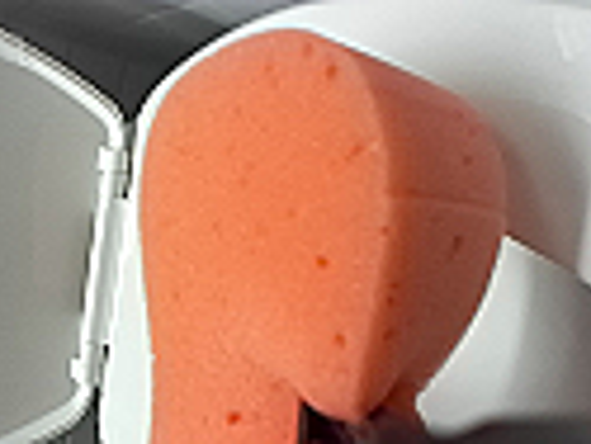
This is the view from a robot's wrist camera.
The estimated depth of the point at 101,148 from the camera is 359 millimeters.
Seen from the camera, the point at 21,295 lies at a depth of 341 millimeters.
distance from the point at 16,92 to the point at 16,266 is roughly 150 millimeters
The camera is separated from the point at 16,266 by 341 millimeters.
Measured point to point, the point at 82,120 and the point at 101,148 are 30 millimeters apart.
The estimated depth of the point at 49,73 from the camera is 334 millimeters.
